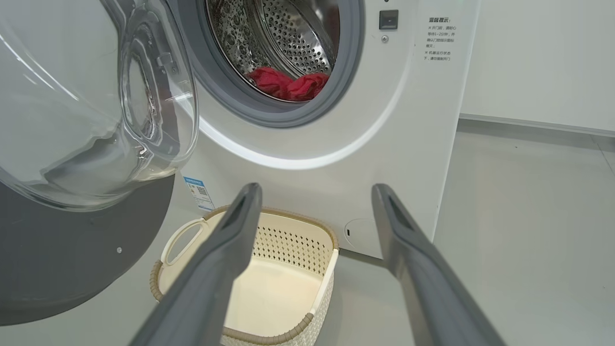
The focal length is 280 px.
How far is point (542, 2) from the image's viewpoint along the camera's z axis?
0.68 m

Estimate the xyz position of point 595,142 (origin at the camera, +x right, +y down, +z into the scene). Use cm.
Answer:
(90.9, -9.7, 86.8)

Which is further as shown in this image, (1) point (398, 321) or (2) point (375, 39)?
(1) point (398, 321)

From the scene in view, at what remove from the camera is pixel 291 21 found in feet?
2.48

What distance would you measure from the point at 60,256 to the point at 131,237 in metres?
0.08

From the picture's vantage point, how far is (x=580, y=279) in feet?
1.71

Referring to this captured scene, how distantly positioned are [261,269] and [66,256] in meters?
0.41

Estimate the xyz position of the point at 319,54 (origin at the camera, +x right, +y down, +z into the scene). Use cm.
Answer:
(3.1, -31.2, 76.4)

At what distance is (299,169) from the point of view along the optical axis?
508mm

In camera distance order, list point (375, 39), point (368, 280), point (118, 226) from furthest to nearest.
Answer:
point (368, 280)
point (375, 39)
point (118, 226)

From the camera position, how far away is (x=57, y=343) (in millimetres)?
511

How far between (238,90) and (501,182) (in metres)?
0.72

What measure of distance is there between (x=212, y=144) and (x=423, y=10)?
42.2 cm

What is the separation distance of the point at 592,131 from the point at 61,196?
1180 millimetres

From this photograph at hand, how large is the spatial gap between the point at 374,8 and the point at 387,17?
19 mm

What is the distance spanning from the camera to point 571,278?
0.52 metres

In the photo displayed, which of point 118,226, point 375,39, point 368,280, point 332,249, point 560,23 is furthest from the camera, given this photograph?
point 560,23

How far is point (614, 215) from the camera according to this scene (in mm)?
633

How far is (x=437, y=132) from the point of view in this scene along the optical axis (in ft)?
1.23

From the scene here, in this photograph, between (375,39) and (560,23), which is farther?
(560,23)

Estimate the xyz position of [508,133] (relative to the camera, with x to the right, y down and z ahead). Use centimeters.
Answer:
(68.3, -13.5, 96.1)

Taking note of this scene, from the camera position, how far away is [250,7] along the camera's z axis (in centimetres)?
74.4

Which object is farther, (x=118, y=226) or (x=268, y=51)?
(x=268, y=51)
